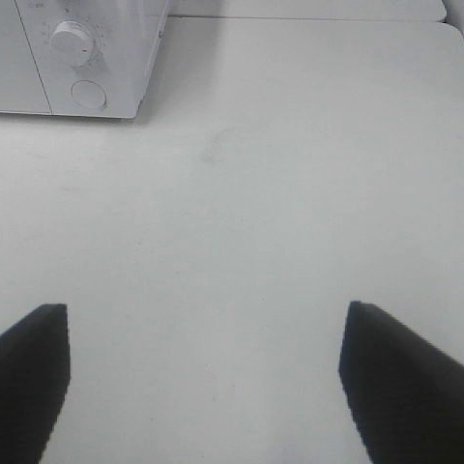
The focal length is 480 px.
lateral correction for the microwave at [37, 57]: left
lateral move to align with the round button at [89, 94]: left by 11.1 centimetres
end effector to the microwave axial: 40.3 centimetres
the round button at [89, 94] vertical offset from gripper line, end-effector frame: up by 0.8 centimetres
